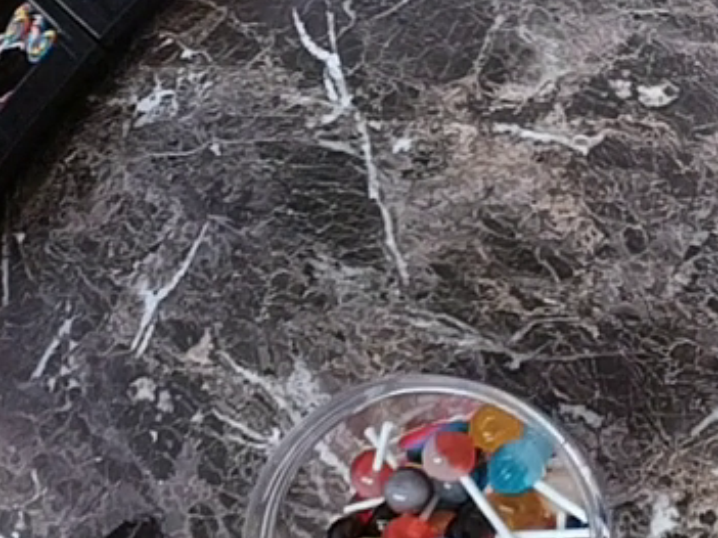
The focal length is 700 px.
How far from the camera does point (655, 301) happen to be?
23.4cm

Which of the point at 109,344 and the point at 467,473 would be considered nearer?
the point at 467,473

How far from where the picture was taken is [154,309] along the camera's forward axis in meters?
0.32

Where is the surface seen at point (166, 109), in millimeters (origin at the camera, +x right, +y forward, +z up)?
(-106, 368, 85)

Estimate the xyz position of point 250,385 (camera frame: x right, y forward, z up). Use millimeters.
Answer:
(-45, 289, -49)

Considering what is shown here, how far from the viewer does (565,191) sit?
0.26 meters

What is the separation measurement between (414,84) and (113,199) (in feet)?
0.56

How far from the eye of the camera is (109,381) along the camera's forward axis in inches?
12.61

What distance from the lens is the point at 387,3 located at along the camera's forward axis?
1.086 feet

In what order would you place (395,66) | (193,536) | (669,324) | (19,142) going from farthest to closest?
(19,142), (395,66), (193,536), (669,324)

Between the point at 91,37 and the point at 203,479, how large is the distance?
9.70 inches

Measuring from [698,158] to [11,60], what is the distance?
44.9 cm

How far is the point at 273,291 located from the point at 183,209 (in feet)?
0.24

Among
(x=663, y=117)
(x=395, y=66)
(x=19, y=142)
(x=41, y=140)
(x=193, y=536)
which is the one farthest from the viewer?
(x=41, y=140)

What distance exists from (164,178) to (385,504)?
0.722ft

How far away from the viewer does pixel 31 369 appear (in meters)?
0.34

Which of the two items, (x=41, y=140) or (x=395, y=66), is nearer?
(x=395, y=66)

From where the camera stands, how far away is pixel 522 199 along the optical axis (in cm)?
26.8

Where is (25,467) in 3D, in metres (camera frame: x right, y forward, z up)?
(-0.172, 0.325, -0.103)

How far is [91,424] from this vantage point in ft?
1.04

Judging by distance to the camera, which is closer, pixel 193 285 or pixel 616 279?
pixel 616 279

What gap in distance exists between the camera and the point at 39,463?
322 mm

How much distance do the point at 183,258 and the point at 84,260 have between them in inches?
2.67
